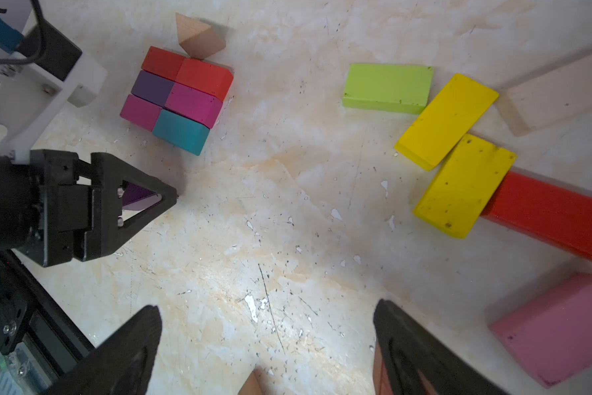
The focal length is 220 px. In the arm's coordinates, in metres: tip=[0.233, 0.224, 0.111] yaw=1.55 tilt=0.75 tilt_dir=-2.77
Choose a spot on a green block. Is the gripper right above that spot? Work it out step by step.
Green block: pixel (381, 87)
Where the gripper would land: (307, 280)
Error right in the picture ≈ 0.066 m
Error up in the picture ≈ 0.140 m
Picture right, in the arm's axes = (cos(yaw), sin(yaw)) = (cos(1.55), sin(1.55)) = (0.021, 1.000)
Picture up, in the arm's axes = (-sin(yaw), cos(yaw)) = (-1.000, 0.021)
Move = error right × picture right + error up × picture up = 0.066 × (0.021, 1.000) + 0.140 × (-1.000, 0.021) = (-0.139, 0.069) m
New position = tip + move = (0.233, 0.224) + (-0.139, 0.069) = (0.094, 0.293) m
Length of the move = √((-0.139)² + 0.069²) = 0.155 m
Lined up (within 0.02 m)? 0.155 ≥ 0.02, so no
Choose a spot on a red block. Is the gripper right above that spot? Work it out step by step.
Red block: pixel (202, 76)
Where the gripper would land: (307, 280)
Error right in the picture ≈ -0.101 m
Error up in the picture ≈ 0.189 m
Picture right, in the arm's axes = (cos(yaw), sin(yaw)) = (cos(1.55), sin(1.55)) = (0.021, 1.000)
Picture up, in the arm's axes = (-sin(yaw), cos(yaw)) = (-1.000, 0.021)
Move = error right × picture right + error up × picture up = -0.101 × (0.021, 1.000) + 0.189 × (-1.000, 0.021) = (-0.191, -0.097) m
New position = tip + move = (0.233, 0.224) + (-0.191, -0.097) = (0.042, 0.127) m
Length of the move = √((-0.191)² + (-0.097)²) = 0.214 m
Lined up (within 0.02 m)? 0.214 ≥ 0.02, so no
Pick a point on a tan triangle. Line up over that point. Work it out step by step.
Tan triangle: pixel (191, 27)
Where the gripper would land: (307, 280)
Error right in the picture ≈ -0.107 m
Error up in the picture ≈ 0.232 m
Picture right, in the arm's axes = (cos(yaw), sin(yaw)) = (cos(1.55), sin(1.55)) = (0.021, 1.000)
Picture up, in the arm's axes = (-sin(yaw), cos(yaw)) = (-1.000, 0.021)
Move = error right × picture right + error up × picture up = -0.107 × (0.021, 1.000) + 0.232 × (-1.000, 0.021) = (-0.234, -0.102) m
New position = tip + move = (0.233, 0.224) + (-0.234, -0.102) = (-0.001, 0.122) m
Length of the move = √((-0.234)² + (-0.102)²) = 0.255 m
Lined up to begin with (within 0.02 m)? 0.255 ≥ 0.02, so no
